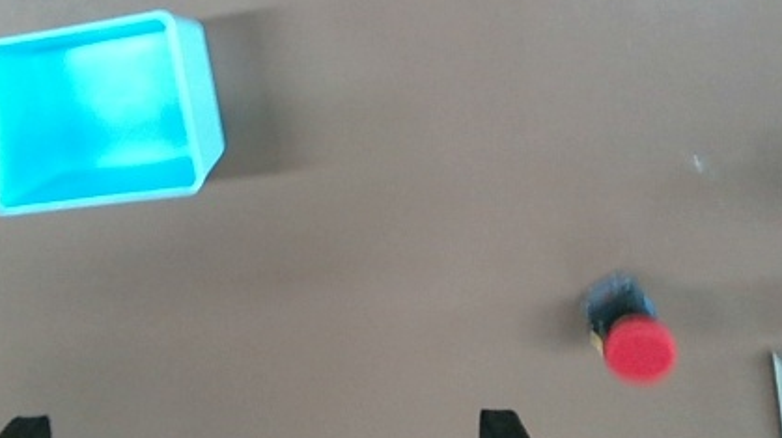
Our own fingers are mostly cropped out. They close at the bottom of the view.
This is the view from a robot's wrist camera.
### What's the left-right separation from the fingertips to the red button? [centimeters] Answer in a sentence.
To be in line with the red button, the fingertips should slide 18.8 centimeters to the right.

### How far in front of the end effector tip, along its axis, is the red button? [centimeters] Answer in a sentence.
Ignoring sideways offset, the red button is ahead of the fingertips along the gripper's pointing direction by 22.8 centimeters.

